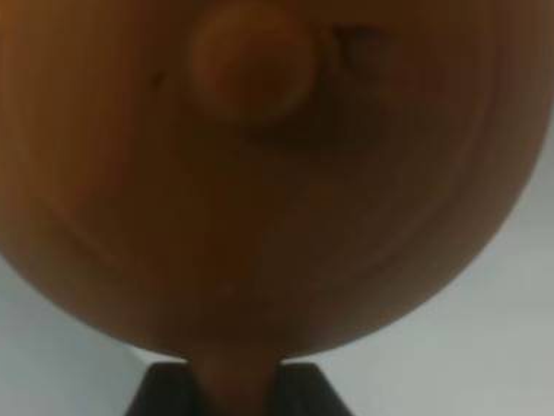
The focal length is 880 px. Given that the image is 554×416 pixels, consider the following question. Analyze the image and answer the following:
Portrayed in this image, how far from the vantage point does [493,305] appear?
0.26 metres

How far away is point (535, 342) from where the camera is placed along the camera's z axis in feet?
0.85

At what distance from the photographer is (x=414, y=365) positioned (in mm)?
292

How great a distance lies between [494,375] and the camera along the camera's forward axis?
0.913ft

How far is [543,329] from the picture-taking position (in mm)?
255

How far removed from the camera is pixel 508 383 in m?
0.28

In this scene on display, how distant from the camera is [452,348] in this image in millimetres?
278

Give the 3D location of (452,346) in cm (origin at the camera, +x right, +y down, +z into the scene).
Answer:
(5.3, 4.2, 27.7)

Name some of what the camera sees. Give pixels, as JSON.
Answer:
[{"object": "teapot", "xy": [245, 75]}]

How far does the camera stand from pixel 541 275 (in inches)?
9.48
